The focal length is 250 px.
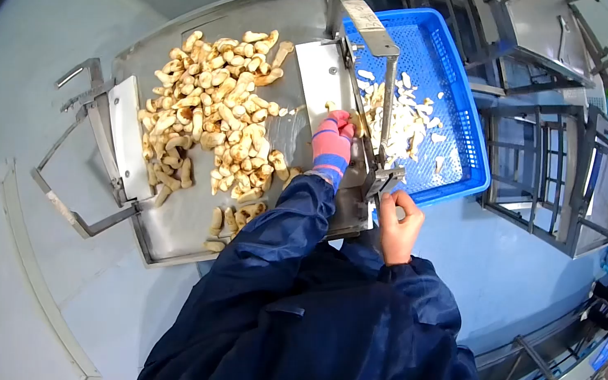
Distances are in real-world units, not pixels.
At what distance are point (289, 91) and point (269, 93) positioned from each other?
43 millimetres

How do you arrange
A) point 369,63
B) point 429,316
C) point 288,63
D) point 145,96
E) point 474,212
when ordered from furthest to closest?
point 474,212 > point 369,63 > point 145,96 > point 288,63 > point 429,316

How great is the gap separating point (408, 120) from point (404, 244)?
491 mm

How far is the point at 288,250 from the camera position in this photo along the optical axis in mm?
346

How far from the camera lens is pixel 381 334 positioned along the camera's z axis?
19.5 cm

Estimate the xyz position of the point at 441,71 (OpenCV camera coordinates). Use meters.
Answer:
(0.429, -0.404, 0.667)

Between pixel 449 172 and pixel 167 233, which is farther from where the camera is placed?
pixel 449 172

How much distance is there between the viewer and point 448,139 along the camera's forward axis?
709 mm

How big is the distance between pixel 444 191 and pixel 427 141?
0.162 meters

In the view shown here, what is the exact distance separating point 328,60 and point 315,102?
0.094m

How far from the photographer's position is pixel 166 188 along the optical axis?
51.7 cm

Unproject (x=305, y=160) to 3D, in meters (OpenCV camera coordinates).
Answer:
(0.004, -0.062, 0.519)

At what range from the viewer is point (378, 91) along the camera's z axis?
700 mm

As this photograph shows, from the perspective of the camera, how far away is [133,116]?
482mm

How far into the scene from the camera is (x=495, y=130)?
3.616 feet

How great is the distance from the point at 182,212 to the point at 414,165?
66.3 cm

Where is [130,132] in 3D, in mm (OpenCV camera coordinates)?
(-410, -153, 488)

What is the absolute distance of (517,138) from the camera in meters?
1.185

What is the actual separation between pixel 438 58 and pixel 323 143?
1.925ft

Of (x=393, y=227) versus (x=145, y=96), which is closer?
(x=393, y=227)

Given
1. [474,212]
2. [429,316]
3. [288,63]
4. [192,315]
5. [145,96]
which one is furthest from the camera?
[474,212]

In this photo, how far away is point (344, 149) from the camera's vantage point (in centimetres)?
41.9

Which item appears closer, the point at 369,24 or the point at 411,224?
the point at 369,24
